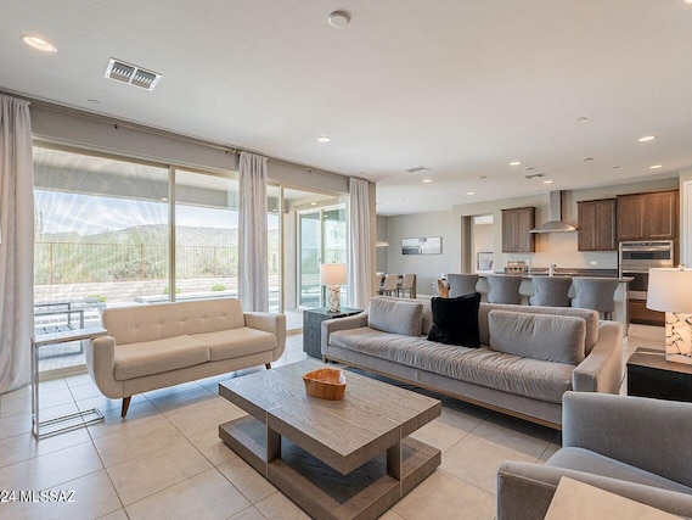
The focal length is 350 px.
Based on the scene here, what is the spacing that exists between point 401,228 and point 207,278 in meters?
8.19

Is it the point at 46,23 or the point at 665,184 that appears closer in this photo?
the point at 46,23

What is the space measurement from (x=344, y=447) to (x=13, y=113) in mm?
4254

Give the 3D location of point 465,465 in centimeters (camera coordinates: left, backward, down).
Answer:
(-73, -211, 125)

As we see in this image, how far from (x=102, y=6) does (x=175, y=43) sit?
0.44 m

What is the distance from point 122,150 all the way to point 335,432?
4047 mm

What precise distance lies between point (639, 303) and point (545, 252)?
2211 millimetres

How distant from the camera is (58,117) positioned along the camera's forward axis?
3752 mm

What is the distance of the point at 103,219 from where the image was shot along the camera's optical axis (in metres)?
4.25

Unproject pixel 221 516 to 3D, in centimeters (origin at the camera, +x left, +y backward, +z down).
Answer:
(61, -175, 126)

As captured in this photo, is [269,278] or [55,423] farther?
[269,278]

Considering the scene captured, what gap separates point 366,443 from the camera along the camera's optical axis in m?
1.64

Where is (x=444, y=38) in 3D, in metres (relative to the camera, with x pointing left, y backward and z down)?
(-0.69, -2.41, -1.53)

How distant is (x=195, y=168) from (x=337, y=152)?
195 cm

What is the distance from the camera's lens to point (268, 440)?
2.04m

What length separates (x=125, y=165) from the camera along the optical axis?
4.38 m

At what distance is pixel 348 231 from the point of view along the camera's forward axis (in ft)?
21.7

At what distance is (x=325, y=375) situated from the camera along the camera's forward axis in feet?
7.60

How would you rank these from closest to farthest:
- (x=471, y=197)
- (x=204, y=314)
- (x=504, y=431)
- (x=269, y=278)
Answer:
(x=504, y=431)
(x=204, y=314)
(x=269, y=278)
(x=471, y=197)

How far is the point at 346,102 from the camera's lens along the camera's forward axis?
11.3 feet

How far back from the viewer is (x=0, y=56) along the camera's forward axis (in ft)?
9.16

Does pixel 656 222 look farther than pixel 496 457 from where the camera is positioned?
Yes

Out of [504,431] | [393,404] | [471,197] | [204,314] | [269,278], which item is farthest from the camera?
[471,197]
